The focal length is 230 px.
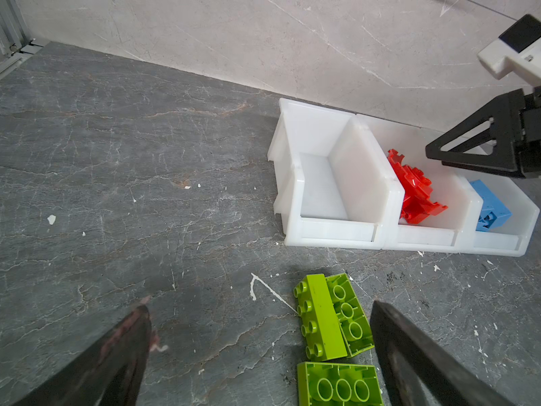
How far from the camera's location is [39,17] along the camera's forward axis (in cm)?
37.0

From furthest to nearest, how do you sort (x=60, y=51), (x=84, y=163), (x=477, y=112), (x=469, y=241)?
(x=60, y=51) → (x=469, y=241) → (x=84, y=163) → (x=477, y=112)

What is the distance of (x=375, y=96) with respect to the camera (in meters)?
0.542

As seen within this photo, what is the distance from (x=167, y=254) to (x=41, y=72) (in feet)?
1.130

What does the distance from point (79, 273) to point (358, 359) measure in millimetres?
264

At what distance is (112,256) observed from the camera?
21.1cm

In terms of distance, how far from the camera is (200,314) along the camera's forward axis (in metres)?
0.205

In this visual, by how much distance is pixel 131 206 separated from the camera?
0.244 meters

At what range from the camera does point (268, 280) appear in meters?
0.241

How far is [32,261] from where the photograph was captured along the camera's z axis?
0.191 metres

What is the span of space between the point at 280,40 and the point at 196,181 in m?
0.332

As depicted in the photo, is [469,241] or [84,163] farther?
[469,241]

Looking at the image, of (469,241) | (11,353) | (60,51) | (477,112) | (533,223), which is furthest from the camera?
(60,51)

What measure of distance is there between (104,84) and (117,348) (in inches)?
15.99

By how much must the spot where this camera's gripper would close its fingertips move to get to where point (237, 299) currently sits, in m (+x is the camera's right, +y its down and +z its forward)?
(-0.029, 0.039, 0.125)

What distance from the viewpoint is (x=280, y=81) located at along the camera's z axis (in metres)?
0.494

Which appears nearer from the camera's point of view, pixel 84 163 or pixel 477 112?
pixel 477 112

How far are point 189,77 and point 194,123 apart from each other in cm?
13.0

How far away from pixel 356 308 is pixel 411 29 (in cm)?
51.1

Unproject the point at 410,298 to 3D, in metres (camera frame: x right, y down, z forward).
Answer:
(0.165, 0.105, 0.278)

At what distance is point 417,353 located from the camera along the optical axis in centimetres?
7.3

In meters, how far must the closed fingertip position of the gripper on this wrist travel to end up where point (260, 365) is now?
0.130

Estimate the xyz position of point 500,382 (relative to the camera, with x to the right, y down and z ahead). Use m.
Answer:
(0.238, 0.173, 0.250)

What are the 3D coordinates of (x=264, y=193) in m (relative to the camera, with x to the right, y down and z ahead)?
(-0.008, -0.013, 0.306)

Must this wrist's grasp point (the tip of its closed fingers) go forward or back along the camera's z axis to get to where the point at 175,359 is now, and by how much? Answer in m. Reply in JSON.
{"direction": "forward", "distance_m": 0.087}

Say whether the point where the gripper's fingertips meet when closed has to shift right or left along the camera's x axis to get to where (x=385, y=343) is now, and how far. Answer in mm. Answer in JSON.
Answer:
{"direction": "right", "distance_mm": 47}

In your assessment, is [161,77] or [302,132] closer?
[302,132]
